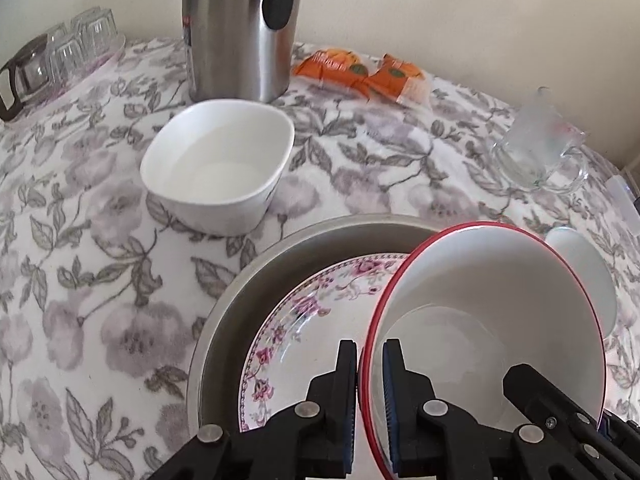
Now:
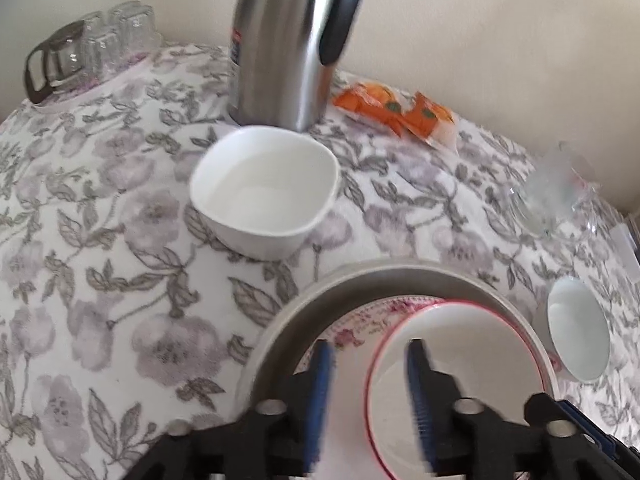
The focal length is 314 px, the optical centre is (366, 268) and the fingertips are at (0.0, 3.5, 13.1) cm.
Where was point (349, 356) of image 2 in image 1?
[314, 327]
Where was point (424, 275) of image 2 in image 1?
[393, 230]
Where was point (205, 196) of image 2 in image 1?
[158, 177]
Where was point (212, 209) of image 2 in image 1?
[165, 188]
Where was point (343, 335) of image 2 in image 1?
[304, 303]
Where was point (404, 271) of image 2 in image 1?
[369, 227]
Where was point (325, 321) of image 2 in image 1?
[283, 290]
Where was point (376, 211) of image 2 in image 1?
[345, 174]
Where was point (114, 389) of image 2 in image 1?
[87, 386]
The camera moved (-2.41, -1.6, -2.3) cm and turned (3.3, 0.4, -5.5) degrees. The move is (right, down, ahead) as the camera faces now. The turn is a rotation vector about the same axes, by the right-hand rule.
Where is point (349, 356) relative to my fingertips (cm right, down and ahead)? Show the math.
In image 1: (314, 327)
Lens distortion: small
Corrected for the turn = (314, 327) rotated by (-3.3, -0.4, 5.5) degrees = (305, 341)
Shift in x = 305 − 349 = -44 px
Pixels from centre = 305 − 366 = -61 px
Depth = (focal length × move right − pixels from centre × move ahead) / shift = (314 × (-2.41) − (-61) × (-2.3)) / (-44) = (-756.74 − 140.3) / (-44) = -897.04 / (-44) = 20.4 cm
Right of the camera = (x − centre x) × depth / focal length = (349 − 366) × 20.4 / 314 = -1.1 cm
Down from the camera = (y − centre y) × depth / focal length = (356 − 268) × 20.4 / 314 = 5.7 cm
From the fingertips = (right, down, depth) − fingertips = (-1.1, 5.7, 20.4) − (0.0, 3.5, 13.1) = (-1.1, 2.2, 7.3) cm
If I closed now, would that point be between the fingertips? no
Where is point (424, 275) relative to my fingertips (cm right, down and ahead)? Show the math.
In image 1: (393, 230)
Lens distortion: small
Corrected for the turn = (393, 230) rotated by (-3.3, -0.4, 5.5) degrees = (393, 251)
Shift in x = 393 − 424 = -31 px
Pixels from centre = 393 − 366 = 27 px
Depth = (focal length × move right − pixels from centre × move ahead) / shift = (314 × (-2.41) − 27 × (-2.3)) / (-31) = (-756.74 − (-62.1)) / (-31) = -694.64 / (-31) = 22.4 cm
Right of the camera ≈ 4.3 cm
Down from the camera ≈ 0.4 cm
From the fingertips = (right, down, depth) − fingertips = (4.3, 0.4, 22.4) − (0.0, 3.5, 13.1) = (4.3, -3.1, 9.3) cm
If I closed now, would that point be between the fingertips? no
